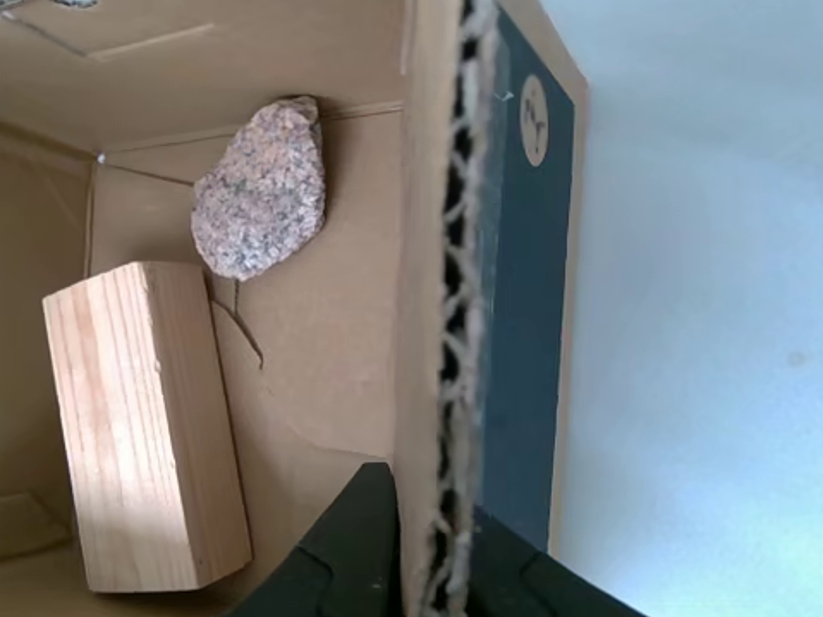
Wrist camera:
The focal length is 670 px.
> camera fixed. does the rock move left or right to get centred horizontally? Format: JSON
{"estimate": "right"}
> Image-space vertical direction needed to move the rock onto the wooden block @ (160, 509): up or down? Format: JSON
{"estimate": "down"}
> In which horizontal direction must the wooden block @ (160, 509) be translated to be centred in the frame? Format: JSON
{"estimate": "right"}
